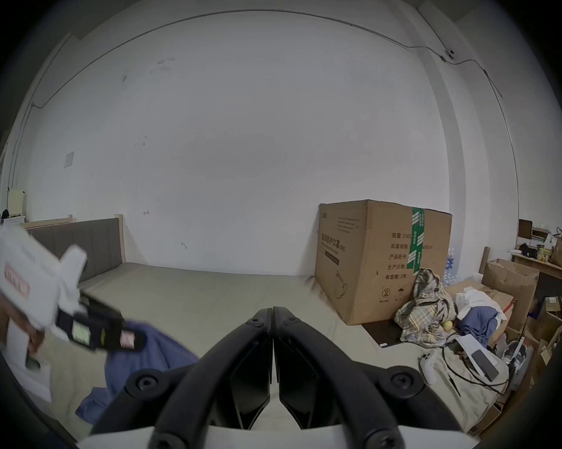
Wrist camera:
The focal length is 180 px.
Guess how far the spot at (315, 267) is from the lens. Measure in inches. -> about 47.8 in
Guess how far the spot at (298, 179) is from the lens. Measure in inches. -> about 45.3 in
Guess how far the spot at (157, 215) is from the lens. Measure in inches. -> about 43.4 in
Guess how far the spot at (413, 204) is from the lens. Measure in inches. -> about 47.5 in
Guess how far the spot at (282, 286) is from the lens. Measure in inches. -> about 39.1 in
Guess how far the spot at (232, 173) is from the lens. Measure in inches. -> about 44.1 in
